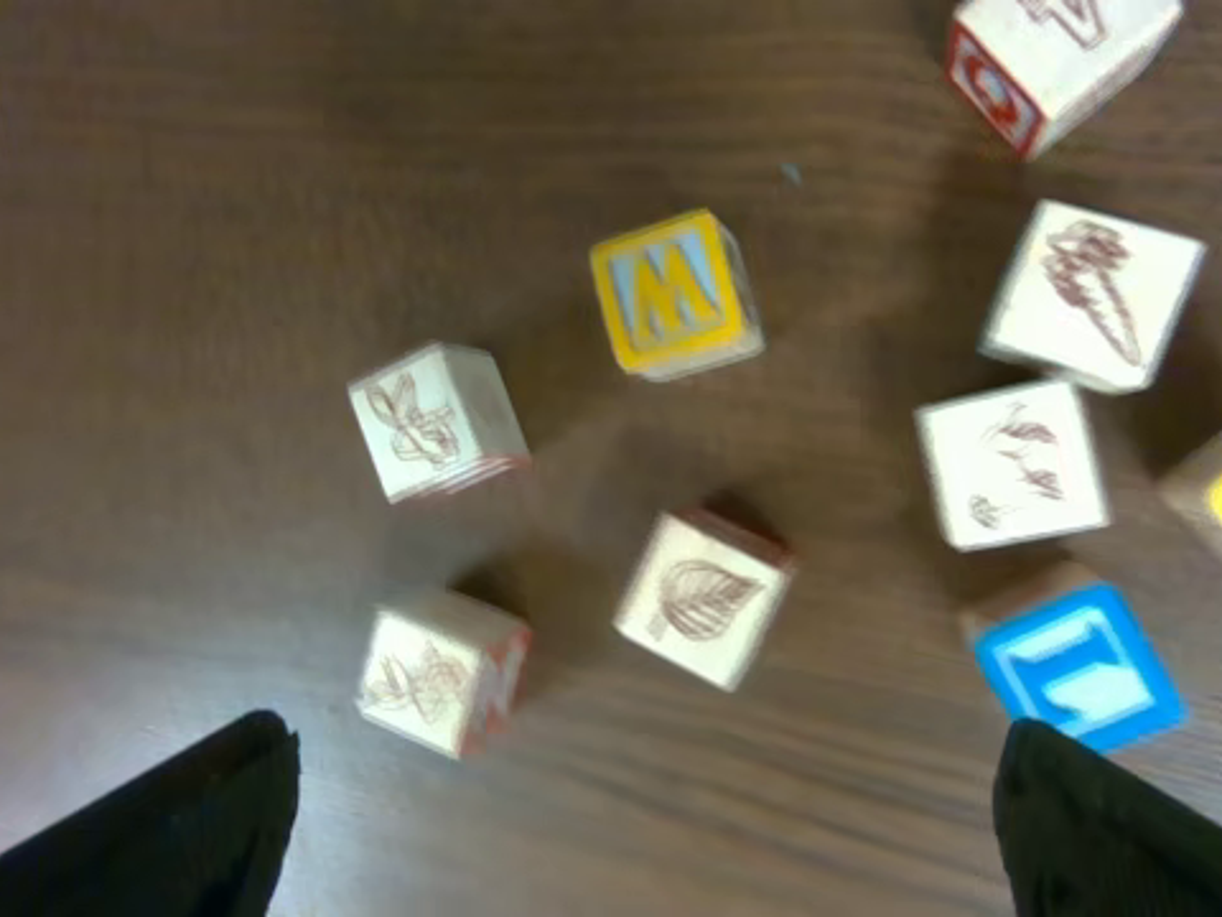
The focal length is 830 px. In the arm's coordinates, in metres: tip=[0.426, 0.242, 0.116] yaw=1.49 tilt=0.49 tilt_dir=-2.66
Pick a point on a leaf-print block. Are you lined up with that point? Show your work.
Leaf-print block: pixel (714, 571)
Spot straight below the gripper: (760, 604)
Gap right in the picture ≈ -0.011 m
Gap up in the picture ≈ 0.007 m
Picture right, in the arm's axes = (cos(yaw), sin(yaw)) = (cos(1.49), sin(1.49)) = (0.081, 0.997)
Picture up, in the arm's axes = (-sin(yaw), cos(yaw)) = (-0.997, 0.081)
Move = gap right × picture right + gap up × picture up = -0.011 × (0.081, 0.997) + 0.007 × (-0.997, 0.081) = (-0.008, -0.010) m
Target = tip + move = (0.426, 0.242) + (-0.008, -0.010) = (0.418, 0.232) m
Distance to move = √((-0.008)² + (-0.010)²) = 0.013 m
Lined up (within 0.02 m)? 0.013 < 0.02, so yes
